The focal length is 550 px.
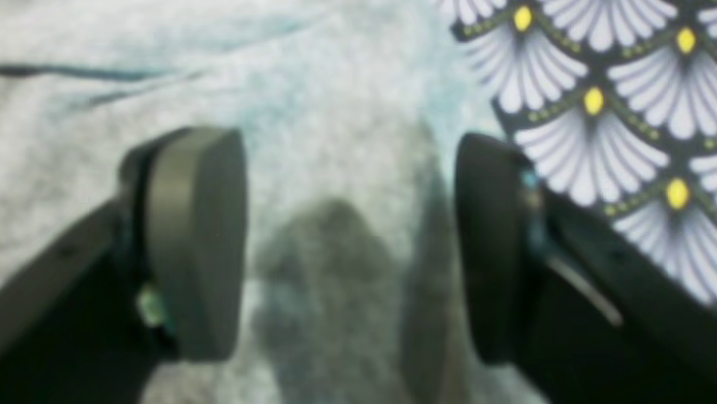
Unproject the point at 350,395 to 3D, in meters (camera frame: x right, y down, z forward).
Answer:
(-0.002, 0.042, 0.117)

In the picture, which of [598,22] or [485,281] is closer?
[485,281]

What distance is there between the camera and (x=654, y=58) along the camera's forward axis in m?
0.13

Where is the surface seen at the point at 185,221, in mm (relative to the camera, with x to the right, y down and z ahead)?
(-25, 3, 80)

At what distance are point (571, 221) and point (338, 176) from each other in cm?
6.0

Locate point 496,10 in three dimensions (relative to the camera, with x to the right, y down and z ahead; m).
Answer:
(0.035, -0.049, 0.142)

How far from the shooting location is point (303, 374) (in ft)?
0.39

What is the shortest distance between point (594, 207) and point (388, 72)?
0.06 m

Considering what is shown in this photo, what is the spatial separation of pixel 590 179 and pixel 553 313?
0.06 metres

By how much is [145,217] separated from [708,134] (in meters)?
0.12

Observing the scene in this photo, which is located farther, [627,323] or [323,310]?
[323,310]

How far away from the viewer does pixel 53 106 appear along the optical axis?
0.454 feet

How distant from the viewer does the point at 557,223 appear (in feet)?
0.27

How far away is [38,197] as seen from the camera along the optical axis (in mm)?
132

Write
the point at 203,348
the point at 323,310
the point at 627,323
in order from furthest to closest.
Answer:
the point at 323,310 → the point at 203,348 → the point at 627,323

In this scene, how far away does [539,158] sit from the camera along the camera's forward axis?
0.13 meters

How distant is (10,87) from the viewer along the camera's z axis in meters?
0.14

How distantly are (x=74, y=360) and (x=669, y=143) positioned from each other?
128 mm

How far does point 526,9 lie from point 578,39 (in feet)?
0.05

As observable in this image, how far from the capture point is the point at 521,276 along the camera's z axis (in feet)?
0.27

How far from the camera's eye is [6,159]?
0.14 metres

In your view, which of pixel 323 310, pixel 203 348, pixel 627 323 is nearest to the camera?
pixel 627 323
